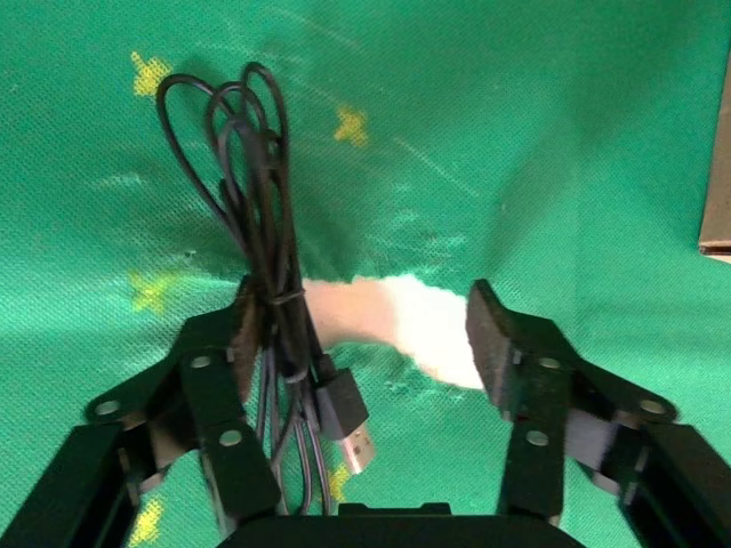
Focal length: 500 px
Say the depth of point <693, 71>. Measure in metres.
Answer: 0.213
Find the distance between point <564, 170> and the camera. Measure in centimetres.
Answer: 19.8
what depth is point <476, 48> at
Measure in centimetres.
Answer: 18.4
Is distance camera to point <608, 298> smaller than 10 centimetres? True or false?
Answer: False.
